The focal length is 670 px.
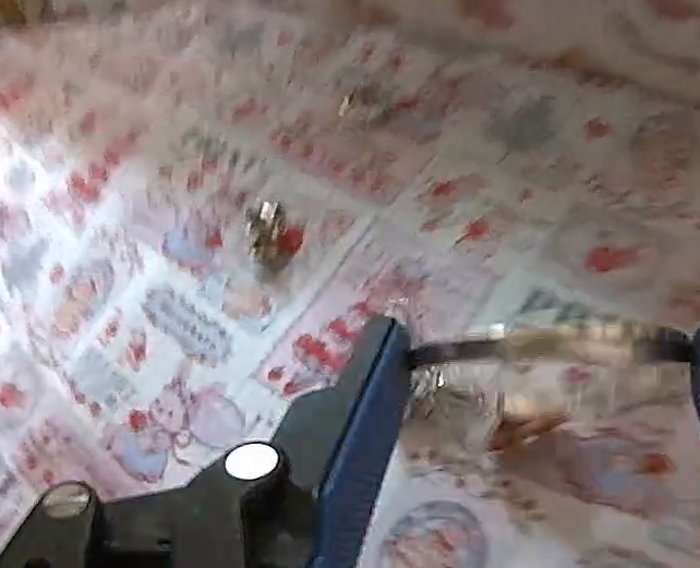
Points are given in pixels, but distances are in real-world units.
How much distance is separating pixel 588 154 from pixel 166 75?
0.228 m

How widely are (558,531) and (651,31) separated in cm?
17.5

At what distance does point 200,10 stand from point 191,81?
0.076m

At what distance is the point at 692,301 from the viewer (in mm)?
184

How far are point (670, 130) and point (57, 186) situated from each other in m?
0.287

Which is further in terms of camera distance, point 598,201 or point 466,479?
point 598,201

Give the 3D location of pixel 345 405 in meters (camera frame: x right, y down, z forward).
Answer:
(-0.001, 0.017, 0.096)

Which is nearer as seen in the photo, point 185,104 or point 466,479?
point 466,479

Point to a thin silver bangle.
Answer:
(557, 338)

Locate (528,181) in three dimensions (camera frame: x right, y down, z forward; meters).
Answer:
(0.063, -0.036, 0.230)

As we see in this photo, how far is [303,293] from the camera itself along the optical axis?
9.12 inches

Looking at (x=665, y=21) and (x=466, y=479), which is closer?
(x=466, y=479)

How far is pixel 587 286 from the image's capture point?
7.91 inches

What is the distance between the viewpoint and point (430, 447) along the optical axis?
7.45 inches

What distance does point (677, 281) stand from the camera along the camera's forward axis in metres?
0.190

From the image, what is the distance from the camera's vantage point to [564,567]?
0.515 feet

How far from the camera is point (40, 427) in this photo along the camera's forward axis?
0.765 feet

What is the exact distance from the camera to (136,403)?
0.225 m
